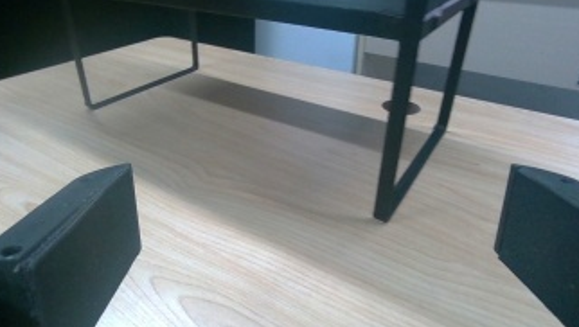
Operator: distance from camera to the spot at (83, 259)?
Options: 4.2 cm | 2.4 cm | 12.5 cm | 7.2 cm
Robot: 7.2 cm
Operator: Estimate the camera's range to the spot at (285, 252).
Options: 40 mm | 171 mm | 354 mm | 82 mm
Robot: 354 mm
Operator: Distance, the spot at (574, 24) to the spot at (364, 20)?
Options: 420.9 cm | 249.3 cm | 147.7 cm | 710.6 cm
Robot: 147.7 cm
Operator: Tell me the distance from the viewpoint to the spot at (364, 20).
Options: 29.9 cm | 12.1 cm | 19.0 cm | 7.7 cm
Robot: 29.9 cm
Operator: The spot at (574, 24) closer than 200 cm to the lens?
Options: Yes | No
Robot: Yes
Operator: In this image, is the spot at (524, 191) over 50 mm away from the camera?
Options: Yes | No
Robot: Yes
